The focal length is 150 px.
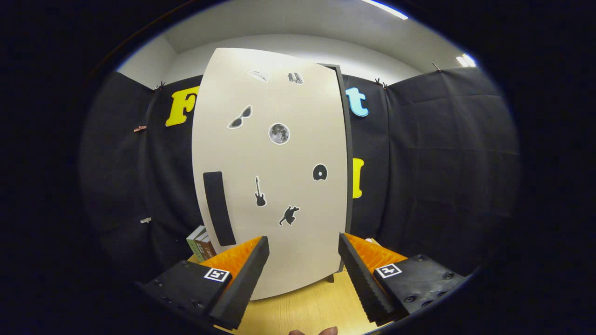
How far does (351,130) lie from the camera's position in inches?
39.59

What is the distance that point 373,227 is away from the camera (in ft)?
3.83

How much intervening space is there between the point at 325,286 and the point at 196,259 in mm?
673

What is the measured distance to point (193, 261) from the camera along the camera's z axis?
51.2 centimetres

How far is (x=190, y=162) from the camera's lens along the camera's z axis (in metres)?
0.65

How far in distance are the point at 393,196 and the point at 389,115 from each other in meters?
0.78

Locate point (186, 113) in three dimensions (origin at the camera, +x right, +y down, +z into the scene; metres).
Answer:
(-0.638, -0.378, 0.595)

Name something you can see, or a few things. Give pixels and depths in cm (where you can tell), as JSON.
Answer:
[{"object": "moon", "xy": [279, 133]}, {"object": "cabinet door", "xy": [274, 186]}, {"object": "dark vertical handle", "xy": [219, 208]}, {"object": "books", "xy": [201, 244], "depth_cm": 42.5}, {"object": "disc", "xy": [319, 172]}]

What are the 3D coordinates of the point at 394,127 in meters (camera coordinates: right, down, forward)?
(0.746, -0.426, 1.024)

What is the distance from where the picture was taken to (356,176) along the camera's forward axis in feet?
3.48

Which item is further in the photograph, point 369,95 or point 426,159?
point 369,95

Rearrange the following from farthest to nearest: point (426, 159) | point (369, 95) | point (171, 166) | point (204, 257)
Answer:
point (369, 95), point (426, 159), point (171, 166), point (204, 257)

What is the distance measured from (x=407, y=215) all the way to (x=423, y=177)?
14.28 inches

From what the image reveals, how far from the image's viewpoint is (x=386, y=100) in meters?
1.04

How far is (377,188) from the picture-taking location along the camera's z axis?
1115 millimetres

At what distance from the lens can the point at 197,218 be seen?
68.4 centimetres

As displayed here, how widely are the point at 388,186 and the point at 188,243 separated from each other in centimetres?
138.5

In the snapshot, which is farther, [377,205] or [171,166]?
[377,205]
